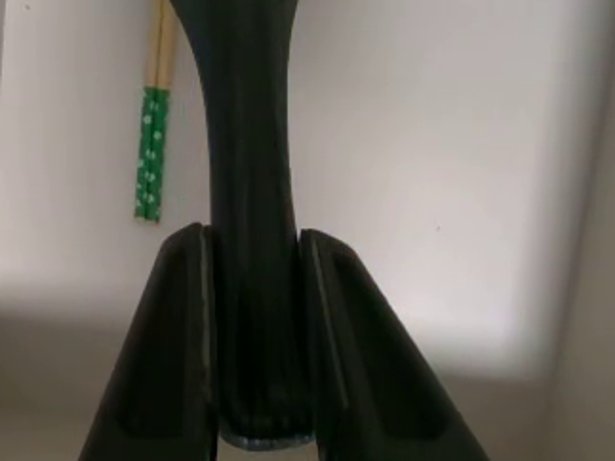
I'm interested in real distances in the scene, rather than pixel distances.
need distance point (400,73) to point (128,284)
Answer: 0.193 m
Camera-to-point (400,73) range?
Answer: 0.354 m
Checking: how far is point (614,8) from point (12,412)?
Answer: 0.399 m
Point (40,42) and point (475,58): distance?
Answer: 0.239 m
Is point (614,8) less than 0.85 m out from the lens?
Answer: yes
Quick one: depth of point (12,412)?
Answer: 0.345 m
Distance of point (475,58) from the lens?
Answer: 0.354 m
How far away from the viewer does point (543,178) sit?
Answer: 0.362 m
